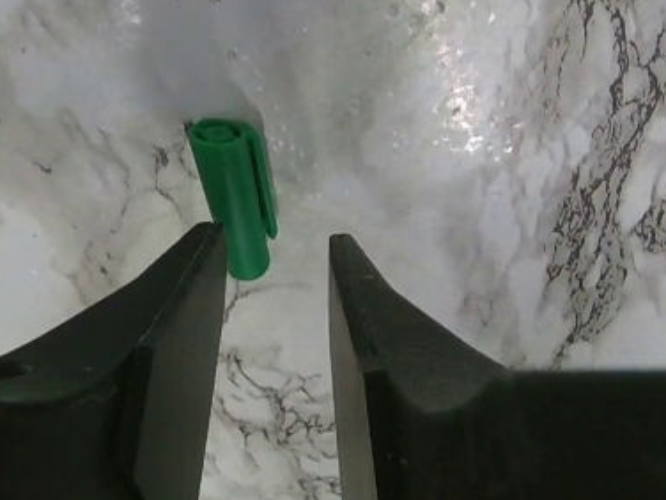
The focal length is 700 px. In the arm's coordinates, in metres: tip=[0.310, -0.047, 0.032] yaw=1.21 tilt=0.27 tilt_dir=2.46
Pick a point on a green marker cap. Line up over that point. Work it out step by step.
Green marker cap: pixel (229, 151)
Where the gripper would land: (266, 210)
Offset right in the picture ~ -0.008 m
Offset up in the picture ~ 0.017 m
Picture right, in the arm's axes = (cos(yaw), sin(yaw)) = (cos(1.21), sin(1.21)) = (0.353, 0.936)
Picture up, in the arm's axes = (-sin(yaw), cos(yaw)) = (-0.936, 0.353)
Move = offset right * picture right + offset up * picture up = -0.008 * (0.353, 0.936) + 0.017 * (-0.936, 0.353) = (-0.019, -0.001) m
Target = tip + move = (0.310, -0.047) + (-0.019, -0.001) = (0.291, -0.048) m
Length of the move = sqrt((-0.019)**2 + (-0.001)**2) = 0.019 m
Lined up before moving (within 0.02 m)? 0.019 < 0.02, so yes
